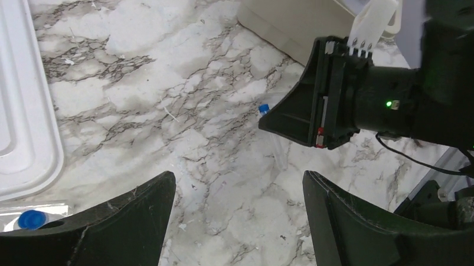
The sideways direction that takes the gripper away from the blue cap at pixel (32, 220) is right.
On the horizontal axis of the image, the gripper is positioned relative to the lid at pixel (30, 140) on the right.
In this shot, the vertical image direction of the blue cap at pixel (32, 220) with respect to the lid is down.
